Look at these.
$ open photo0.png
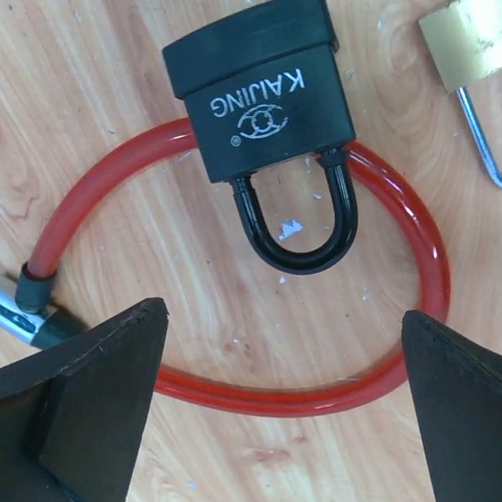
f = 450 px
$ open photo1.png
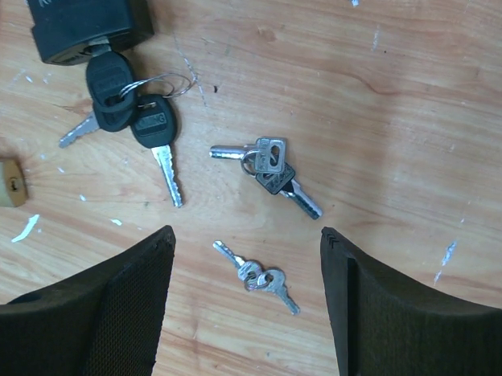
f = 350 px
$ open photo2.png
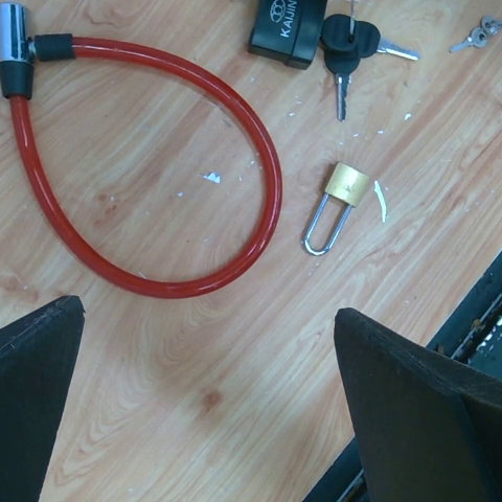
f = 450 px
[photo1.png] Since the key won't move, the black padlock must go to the right in the image to meet it.
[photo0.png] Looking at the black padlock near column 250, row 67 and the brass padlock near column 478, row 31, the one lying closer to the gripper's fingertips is the black padlock.
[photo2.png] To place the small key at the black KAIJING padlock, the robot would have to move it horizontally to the left in the image.
